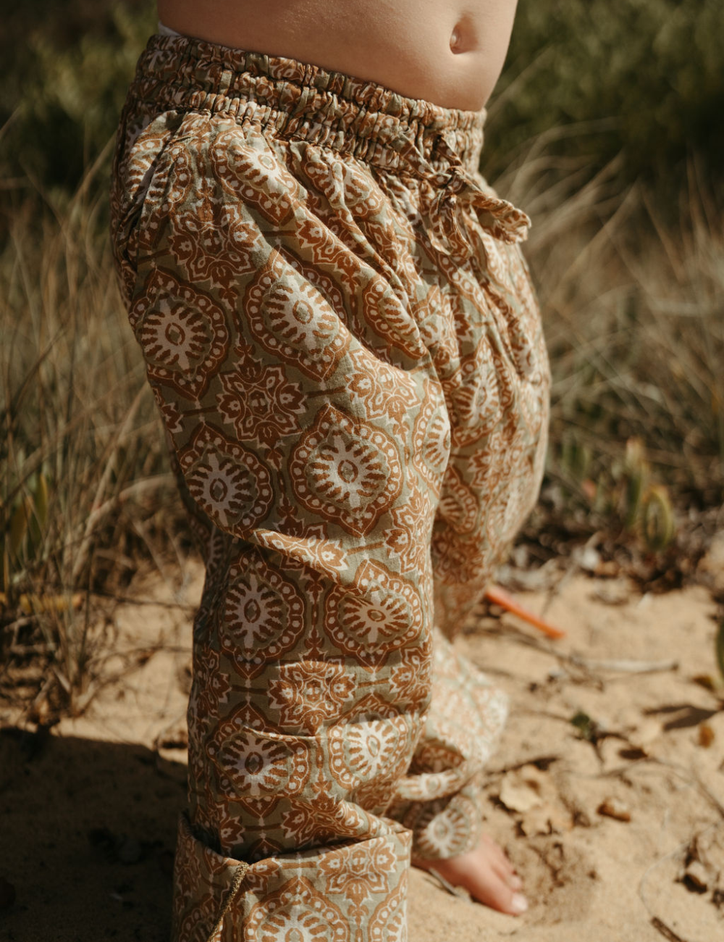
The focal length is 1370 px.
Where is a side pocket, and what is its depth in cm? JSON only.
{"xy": [137, 176], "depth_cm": 64.3}
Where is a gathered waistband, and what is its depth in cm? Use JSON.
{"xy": [307, 104], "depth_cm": 64.3}
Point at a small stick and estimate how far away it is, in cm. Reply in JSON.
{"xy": [623, 665], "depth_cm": 102.8}
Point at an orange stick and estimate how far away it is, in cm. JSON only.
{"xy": [520, 611], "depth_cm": 105.8}
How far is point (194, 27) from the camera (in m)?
0.651
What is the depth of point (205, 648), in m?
0.668
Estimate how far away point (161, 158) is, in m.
0.639
